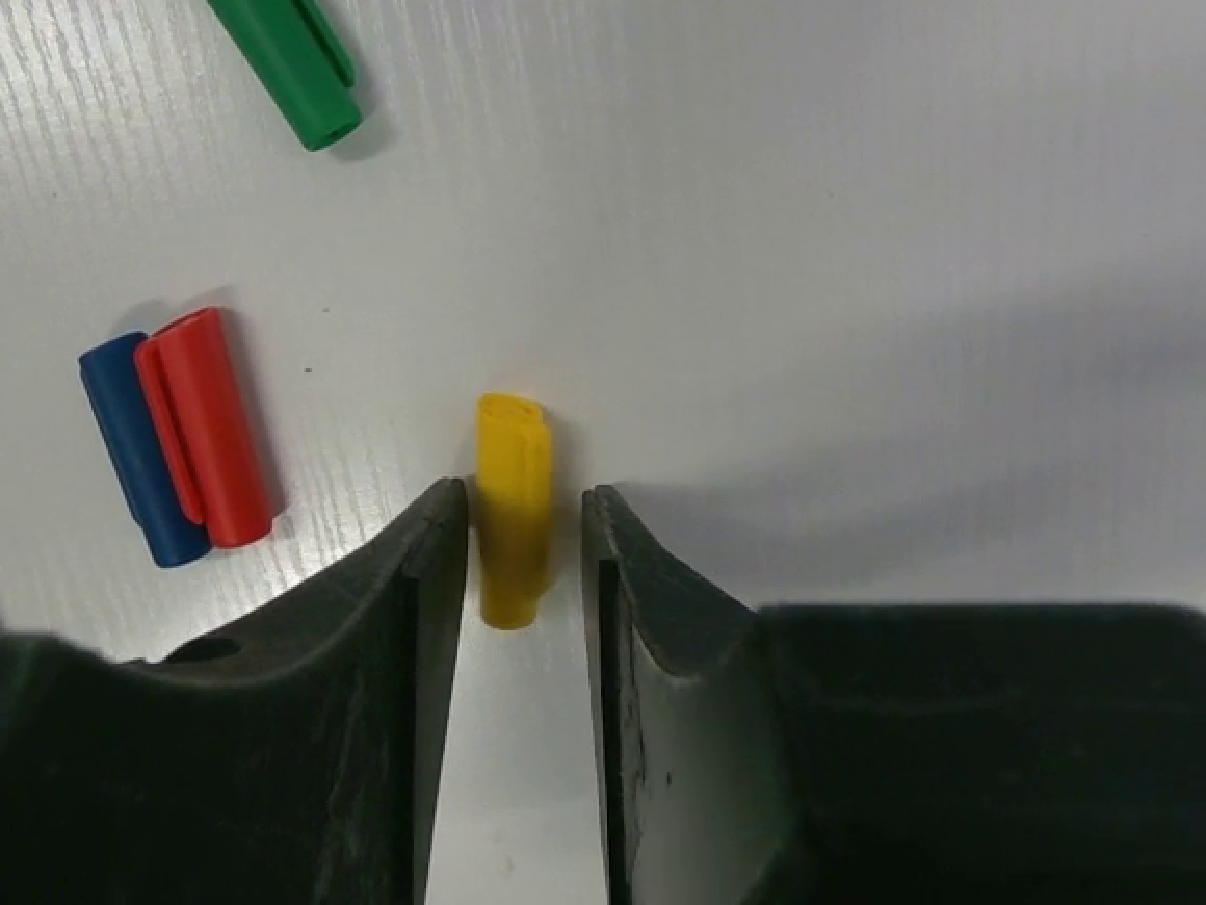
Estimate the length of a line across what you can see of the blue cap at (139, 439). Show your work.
True size ≈ 4.1 cm
Endpoints: (109, 342), (178, 565)
Apparent size = √((178 − 109)² + (565 − 342)²) = 233 px
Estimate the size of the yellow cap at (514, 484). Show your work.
True size ≈ 4.3 cm
Endpoints: (514, 398), (514, 627)
Apparent size = 627 − 398 = 229 px
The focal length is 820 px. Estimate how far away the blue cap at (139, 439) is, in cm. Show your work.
Depth = focal length × true size / apparent size = 820 × 4.1 / 233 = 14.4 cm
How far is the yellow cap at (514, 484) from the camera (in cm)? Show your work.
Depth = focal length × true size / apparent size = 820 × 4.3 / 229 = 15.4 cm
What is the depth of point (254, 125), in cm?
13.5
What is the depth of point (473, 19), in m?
0.131
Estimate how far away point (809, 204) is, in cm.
13.8
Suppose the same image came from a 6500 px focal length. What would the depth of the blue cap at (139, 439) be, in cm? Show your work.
Depth = focal length × true size / apparent size = 6500 × 4.1 / 233 = 114.4 cm
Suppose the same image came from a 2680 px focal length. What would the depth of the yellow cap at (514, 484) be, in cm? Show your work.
Depth = focal length × true size / apparent size = 2680 × 4.3 / 229 = 50.3 cm
